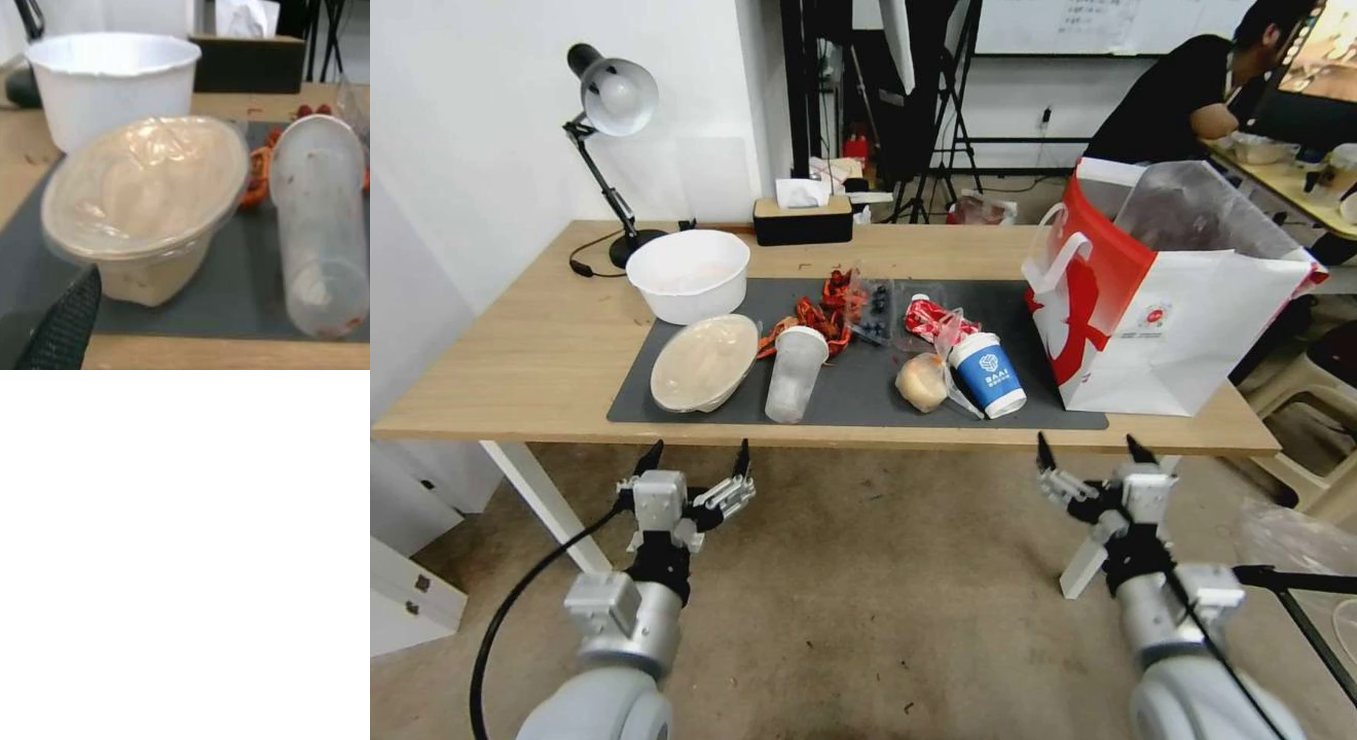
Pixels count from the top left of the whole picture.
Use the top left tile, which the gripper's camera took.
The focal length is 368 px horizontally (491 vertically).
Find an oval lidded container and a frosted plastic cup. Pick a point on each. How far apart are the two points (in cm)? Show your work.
Oval lidded container: pixel (145, 196), depth ≈ 32.3 cm
Frosted plastic cup: pixel (322, 227), depth ≈ 25.2 cm
Difference across the image ≈ 13.7 cm
Depth difference = 32.3 − 25.2 = 7.1 cm
Total distance = √(difference across the image² + depth difference²) = √(13.7² + 7.1²) = 15.4 cm
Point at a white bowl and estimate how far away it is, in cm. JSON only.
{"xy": [110, 80], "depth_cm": 39.6}
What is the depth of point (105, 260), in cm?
20.7
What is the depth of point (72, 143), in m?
0.44
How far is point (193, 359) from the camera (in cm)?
24.3
